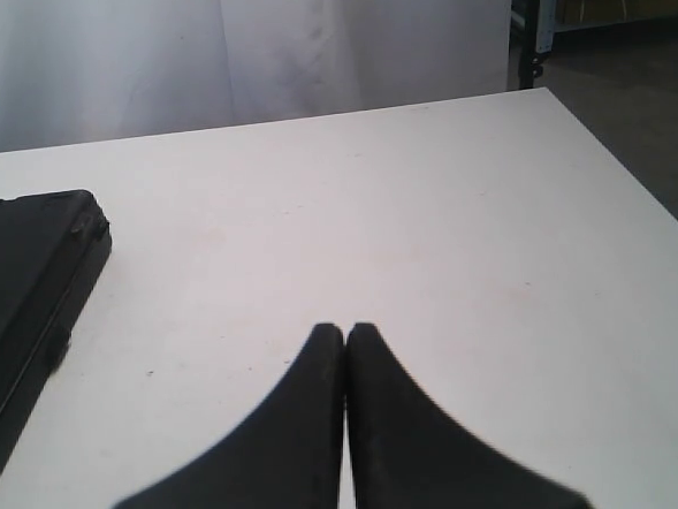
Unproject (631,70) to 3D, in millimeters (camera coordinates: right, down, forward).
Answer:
(1252, -787, 2439)

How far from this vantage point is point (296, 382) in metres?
0.091

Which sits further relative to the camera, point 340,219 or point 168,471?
point 340,219

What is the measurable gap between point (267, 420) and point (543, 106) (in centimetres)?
61.9

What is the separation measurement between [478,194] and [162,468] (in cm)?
32.9

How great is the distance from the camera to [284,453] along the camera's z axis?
6.9cm

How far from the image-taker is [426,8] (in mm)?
771

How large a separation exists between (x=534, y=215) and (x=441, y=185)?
0.290ft

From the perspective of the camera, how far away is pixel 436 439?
73 millimetres

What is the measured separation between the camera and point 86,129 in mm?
819

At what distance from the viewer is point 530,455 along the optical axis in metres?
0.293

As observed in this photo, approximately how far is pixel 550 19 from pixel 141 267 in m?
2.615

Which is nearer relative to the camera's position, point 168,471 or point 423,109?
point 168,471

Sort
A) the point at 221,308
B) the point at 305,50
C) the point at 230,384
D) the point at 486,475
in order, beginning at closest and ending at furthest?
the point at 486,475 < the point at 230,384 < the point at 221,308 < the point at 305,50

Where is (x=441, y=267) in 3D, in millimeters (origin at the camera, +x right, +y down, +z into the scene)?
(76, 10, 419)

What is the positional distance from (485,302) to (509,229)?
8.9 centimetres

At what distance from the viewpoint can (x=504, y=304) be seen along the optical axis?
1.252 feet

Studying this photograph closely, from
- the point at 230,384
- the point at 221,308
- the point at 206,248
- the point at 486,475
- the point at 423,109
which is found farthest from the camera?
the point at 423,109

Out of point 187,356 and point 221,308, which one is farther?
point 221,308

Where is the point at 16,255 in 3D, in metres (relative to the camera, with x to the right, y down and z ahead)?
(-0.217, 0.000, 0.385)

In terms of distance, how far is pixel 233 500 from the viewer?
5.6cm

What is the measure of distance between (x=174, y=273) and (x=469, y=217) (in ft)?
0.791

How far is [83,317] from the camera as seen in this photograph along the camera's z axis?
41.3cm
